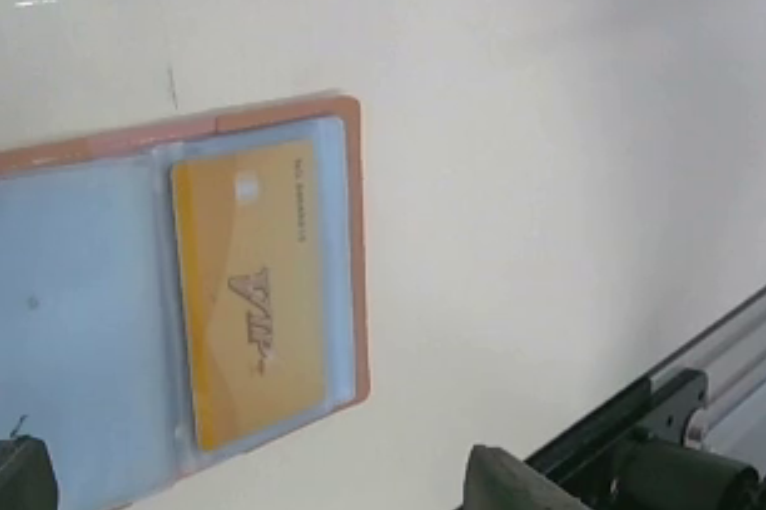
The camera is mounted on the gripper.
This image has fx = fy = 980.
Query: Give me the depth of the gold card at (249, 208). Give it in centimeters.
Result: 28.3 cm.
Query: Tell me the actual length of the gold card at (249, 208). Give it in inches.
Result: 3.3 in.
